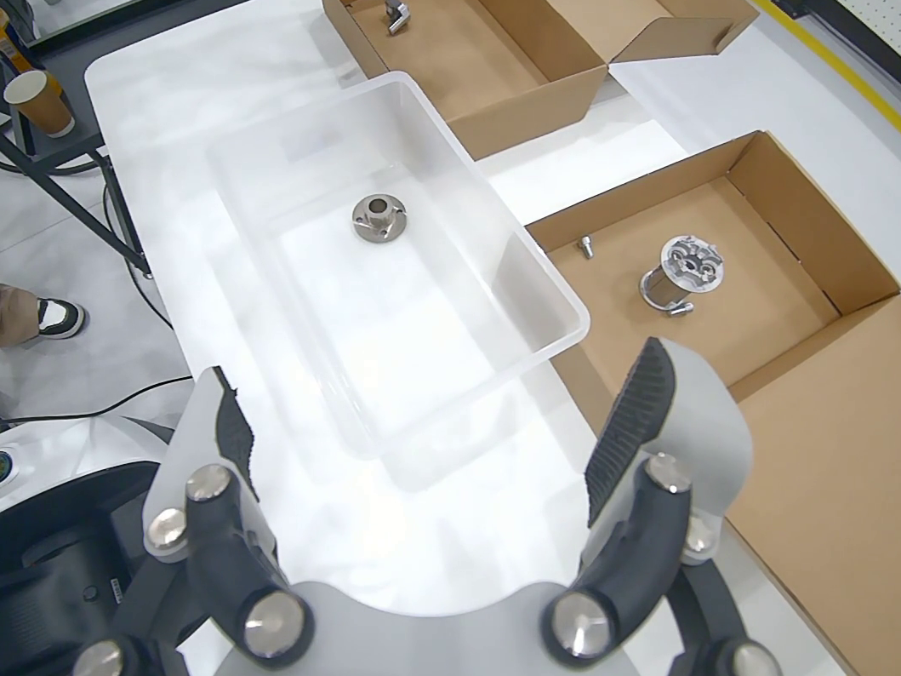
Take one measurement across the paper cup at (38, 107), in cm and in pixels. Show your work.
Real size ≈ 7.5 cm
Edge pixels: (26, 118), (61, 88)
Size in the image = √((61 − 26)² + (118 − 88)²) = 46 px
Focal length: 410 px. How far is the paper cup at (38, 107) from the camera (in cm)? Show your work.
Distance = focal length × real size ÷ size in the image = 410 × 7.5 ÷ 46 = 66.8 cm
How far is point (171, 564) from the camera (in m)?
0.075
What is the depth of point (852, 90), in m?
1.429
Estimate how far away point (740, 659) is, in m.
0.061
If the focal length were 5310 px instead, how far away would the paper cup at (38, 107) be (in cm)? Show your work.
Distance = focal length × real size ÷ size in the image = 5310 × 7.5 ÷ 46 = 865.8 cm
